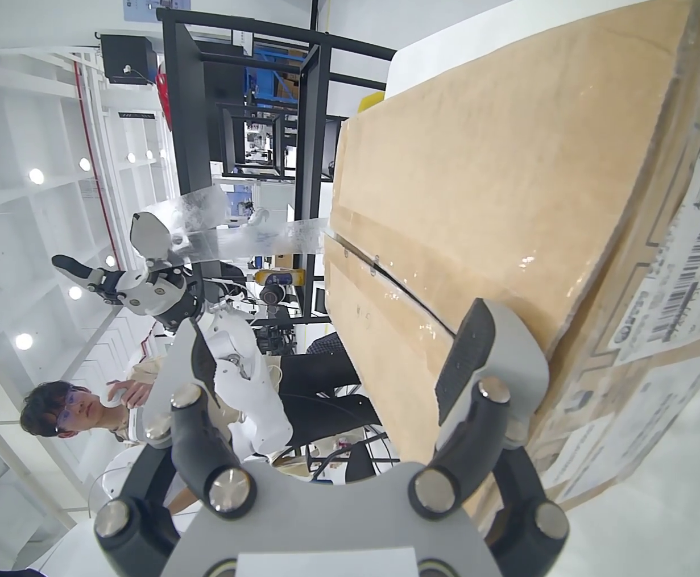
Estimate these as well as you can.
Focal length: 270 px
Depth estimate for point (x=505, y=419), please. Approximately 2.7 in
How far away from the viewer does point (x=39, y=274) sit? Approximately 143.7 in
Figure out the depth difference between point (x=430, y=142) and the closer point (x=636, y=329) Approximately 2.0 in
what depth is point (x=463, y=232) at Approximately 4.8 in
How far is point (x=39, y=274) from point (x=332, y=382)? Approximately 203.2 in
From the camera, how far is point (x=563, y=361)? Approximately 3.5 in
